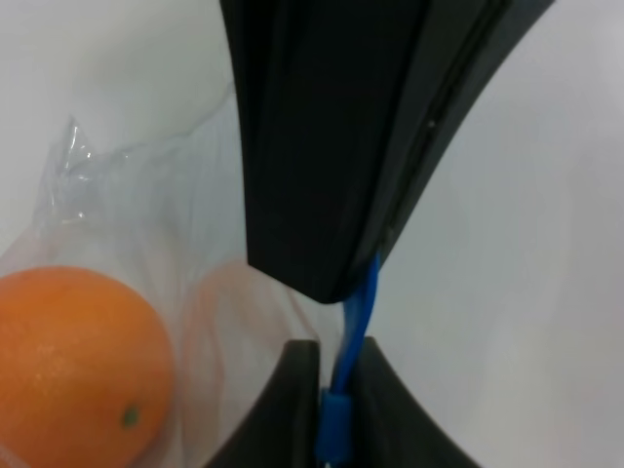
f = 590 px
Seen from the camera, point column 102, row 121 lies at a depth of 28.4 centimeters.
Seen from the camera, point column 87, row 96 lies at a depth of 29.5 centimeters.
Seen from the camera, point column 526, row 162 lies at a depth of 18.7 centimeters.
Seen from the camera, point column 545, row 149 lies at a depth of 18.6 centimeters.
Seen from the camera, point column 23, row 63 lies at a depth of 33.0 centimeters.
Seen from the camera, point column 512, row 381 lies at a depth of 16.6 centimeters.
